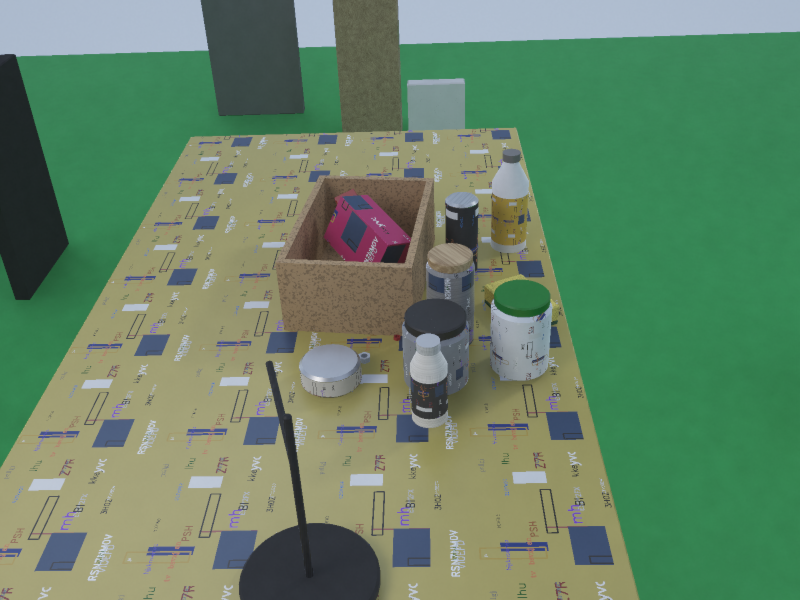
(1) If I'm looking through this camera, how far away is the box near (366,232)?
Solution: About 1.32 metres
(2) How far is the jar near (520,330) from me, looking through this camera?
Solution: About 1.12 metres
(3) Depth reading at the can near (462,221)?
Solution: About 1.35 metres
(4) Camera distance of the bottle near (429,383)?
Solution: About 1.06 metres
(5) how far between the point at (329,316) and the point at (307,384)
Solution: About 0.15 metres
